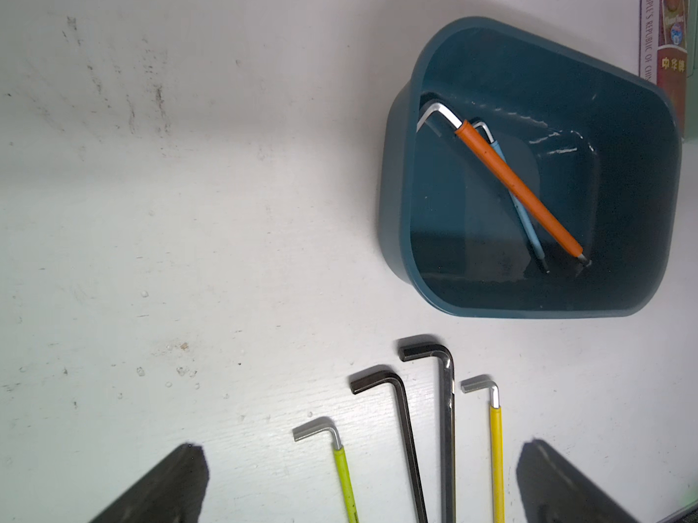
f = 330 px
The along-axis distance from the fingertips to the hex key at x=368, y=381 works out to 0.126 m.
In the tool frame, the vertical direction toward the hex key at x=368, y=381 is down.
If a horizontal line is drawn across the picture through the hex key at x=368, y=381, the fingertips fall below it.
